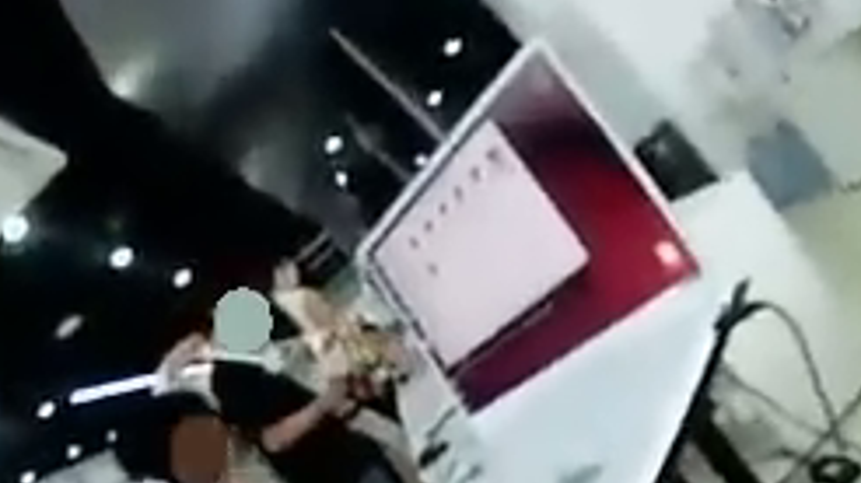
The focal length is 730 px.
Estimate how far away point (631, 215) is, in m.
0.549
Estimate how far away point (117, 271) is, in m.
5.091
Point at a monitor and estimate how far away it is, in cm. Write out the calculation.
Location: (530, 236)
Edge pixels: (446, 144), (591, 337)
Span in the image = √((591 − 446)² + (337 − 144)²) = 241 px
Actual span ≈ 22.2 cm
Depth = focal length × actual span ÷ span in the image = 730 × 22.2 ÷ 241 = 67.2 cm
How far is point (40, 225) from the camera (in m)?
3.893
